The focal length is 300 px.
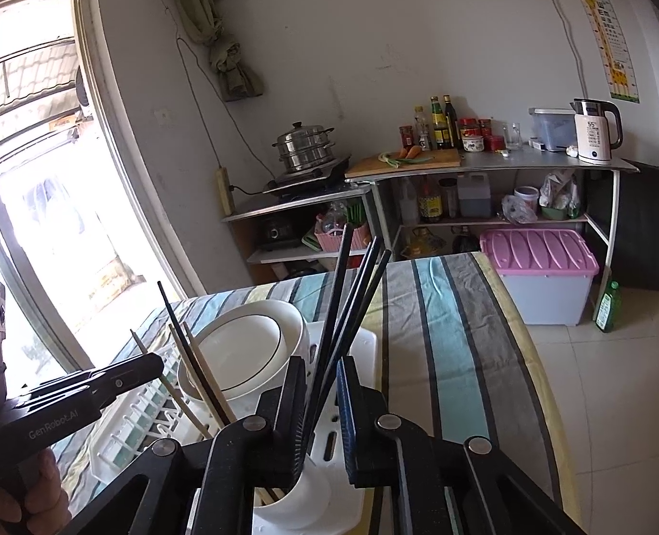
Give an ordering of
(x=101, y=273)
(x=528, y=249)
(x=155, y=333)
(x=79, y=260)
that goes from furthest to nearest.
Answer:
(x=101, y=273), (x=79, y=260), (x=528, y=249), (x=155, y=333)

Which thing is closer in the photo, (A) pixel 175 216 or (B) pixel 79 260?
(A) pixel 175 216

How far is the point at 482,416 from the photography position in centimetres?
22.2

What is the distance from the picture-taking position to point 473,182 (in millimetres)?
1189

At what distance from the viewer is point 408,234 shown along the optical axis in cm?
142.8

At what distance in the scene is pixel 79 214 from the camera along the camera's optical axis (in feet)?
6.370

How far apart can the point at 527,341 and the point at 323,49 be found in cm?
154.7

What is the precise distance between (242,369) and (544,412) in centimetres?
32.3

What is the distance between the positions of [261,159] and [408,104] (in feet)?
2.910

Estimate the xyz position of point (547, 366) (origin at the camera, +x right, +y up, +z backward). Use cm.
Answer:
(86.9, -36.5, -88.0)

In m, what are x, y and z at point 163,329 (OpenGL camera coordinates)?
(-0.349, -0.125, -0.539)

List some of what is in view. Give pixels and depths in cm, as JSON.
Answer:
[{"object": "white utensil cup", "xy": [294, 497], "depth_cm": 15.0}]

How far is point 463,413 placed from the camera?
233mm

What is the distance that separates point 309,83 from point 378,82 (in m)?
0.360

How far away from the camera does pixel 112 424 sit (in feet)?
1.008

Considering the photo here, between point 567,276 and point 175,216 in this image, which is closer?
point 567,276

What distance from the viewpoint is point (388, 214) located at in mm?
1215

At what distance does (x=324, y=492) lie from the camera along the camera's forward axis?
0.178m
